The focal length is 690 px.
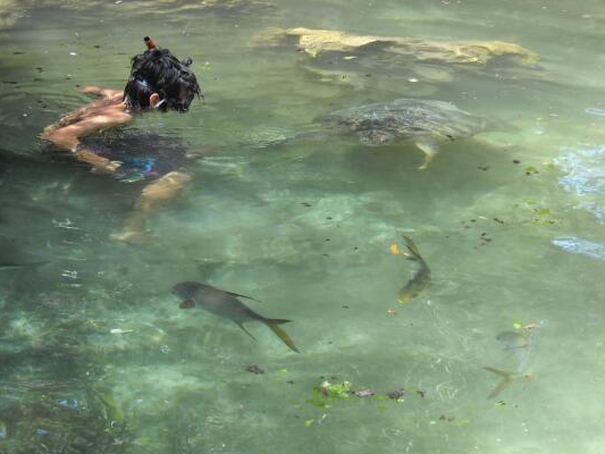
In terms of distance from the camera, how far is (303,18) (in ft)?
40.8

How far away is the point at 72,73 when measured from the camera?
8520mm

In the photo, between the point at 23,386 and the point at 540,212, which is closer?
the point at 23,386

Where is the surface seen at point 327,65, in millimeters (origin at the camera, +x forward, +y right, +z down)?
(9511, 343, -2226)

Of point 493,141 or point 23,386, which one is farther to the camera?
point 493,141

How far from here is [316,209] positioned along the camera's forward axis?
5571 mm

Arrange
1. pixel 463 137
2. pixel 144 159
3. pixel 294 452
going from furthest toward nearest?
pixel 463 137, pixel 144 159, pixel 294 452

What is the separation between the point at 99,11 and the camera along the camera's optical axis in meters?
12.0

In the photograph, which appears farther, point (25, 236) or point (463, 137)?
point (463, 137)

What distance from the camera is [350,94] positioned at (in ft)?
27.5

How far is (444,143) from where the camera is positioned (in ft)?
22.5

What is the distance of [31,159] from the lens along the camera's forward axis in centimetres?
614

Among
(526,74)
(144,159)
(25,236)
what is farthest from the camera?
(526,74)

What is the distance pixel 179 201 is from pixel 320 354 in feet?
7.24

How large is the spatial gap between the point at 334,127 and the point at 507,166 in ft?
5.73

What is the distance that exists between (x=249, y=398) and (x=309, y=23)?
31.7 ft

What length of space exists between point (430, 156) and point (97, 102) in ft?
10.2

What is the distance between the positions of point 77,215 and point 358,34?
697cm

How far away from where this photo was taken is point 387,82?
8.98 m

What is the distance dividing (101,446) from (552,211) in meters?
4.04

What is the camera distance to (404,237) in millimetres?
5129

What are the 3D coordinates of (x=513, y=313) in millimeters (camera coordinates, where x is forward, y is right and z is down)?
(4294, 1303, 536)

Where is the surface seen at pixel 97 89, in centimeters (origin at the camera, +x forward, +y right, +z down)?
(654, -196, -132)
